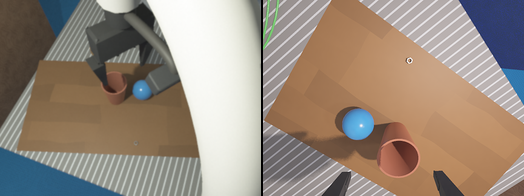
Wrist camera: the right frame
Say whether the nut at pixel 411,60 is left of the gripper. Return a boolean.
False

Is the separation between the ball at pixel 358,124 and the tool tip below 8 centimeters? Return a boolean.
False

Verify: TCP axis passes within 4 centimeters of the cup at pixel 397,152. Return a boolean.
False

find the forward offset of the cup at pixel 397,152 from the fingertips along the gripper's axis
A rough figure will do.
0.14 meters.

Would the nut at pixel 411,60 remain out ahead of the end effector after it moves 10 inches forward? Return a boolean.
False

